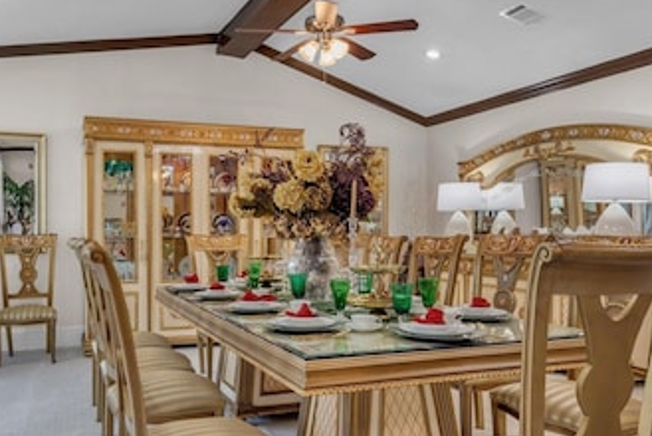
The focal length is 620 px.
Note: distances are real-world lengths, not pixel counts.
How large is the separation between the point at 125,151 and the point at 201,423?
3764 millimetres

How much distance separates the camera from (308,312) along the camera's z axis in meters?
2.05

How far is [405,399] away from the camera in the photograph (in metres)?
2.29

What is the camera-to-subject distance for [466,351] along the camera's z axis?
1767 mm

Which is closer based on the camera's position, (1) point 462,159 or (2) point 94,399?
(2) point 94,399

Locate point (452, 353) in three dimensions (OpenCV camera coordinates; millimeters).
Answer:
(335, 367, 1744)

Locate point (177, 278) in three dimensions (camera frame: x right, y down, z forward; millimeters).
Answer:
(-1345, 540, 5470)

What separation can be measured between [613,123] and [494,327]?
3338 mm

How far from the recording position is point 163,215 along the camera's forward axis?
17.8 ft

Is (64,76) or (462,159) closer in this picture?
(64,76)

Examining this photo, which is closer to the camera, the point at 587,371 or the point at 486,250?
the point at 587,371

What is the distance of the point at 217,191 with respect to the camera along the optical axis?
18.3ft

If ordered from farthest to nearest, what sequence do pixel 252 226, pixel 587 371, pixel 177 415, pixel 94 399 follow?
1. pixel 252 226
2. pixel 94 399
3. pixel 177 415
4. pixel 587 371

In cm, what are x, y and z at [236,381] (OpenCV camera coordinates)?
(-49, 87, 331)

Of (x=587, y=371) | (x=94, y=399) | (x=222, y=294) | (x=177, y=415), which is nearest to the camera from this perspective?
(x=587, y=371)

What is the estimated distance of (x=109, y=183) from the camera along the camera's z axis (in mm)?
5263

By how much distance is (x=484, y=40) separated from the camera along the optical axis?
16.2 ft

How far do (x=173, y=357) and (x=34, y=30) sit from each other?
122 inches

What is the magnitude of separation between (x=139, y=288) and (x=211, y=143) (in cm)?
142

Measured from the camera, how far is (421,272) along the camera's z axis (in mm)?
3779

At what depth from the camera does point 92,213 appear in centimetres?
512

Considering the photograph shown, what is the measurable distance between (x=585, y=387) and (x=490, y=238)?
4.69 feet

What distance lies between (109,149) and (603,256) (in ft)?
15.0
